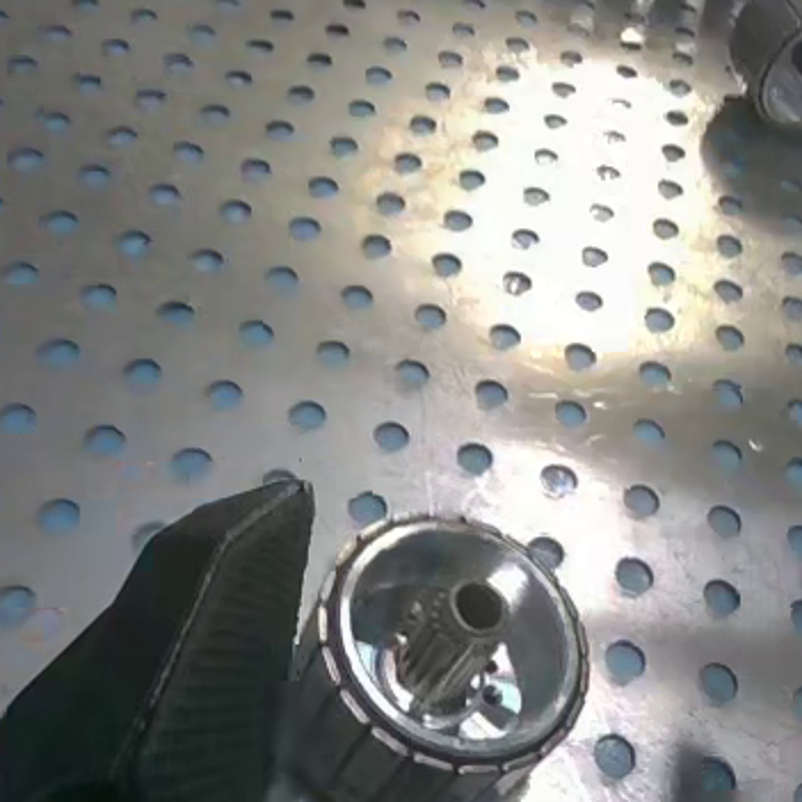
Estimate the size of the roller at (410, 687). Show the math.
True span ≈ 4.2 cm
Edges: (308, 790), (536, 562)
Span in pixels = √((536 − 308)² + (790 − 562)²) = 322 px
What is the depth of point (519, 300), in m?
0.178
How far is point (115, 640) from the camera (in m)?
0.070
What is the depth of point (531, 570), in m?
0.117
